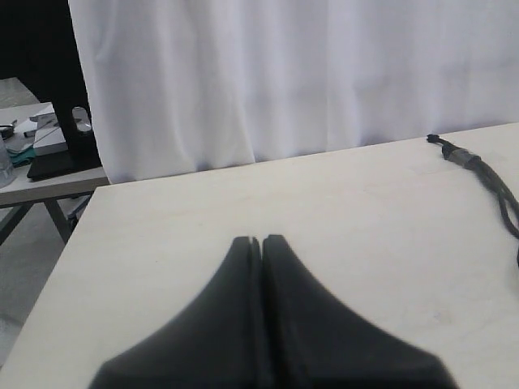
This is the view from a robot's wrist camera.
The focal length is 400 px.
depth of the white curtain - 61.6 centimeters
